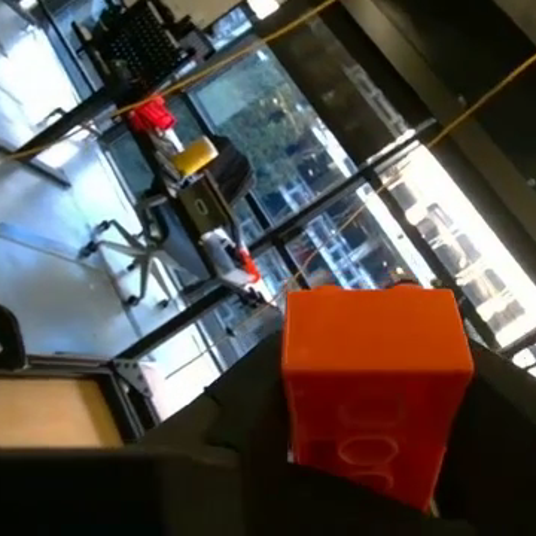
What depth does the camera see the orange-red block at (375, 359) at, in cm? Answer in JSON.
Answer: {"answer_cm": 7.8}
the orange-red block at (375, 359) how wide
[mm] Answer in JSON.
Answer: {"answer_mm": 30}
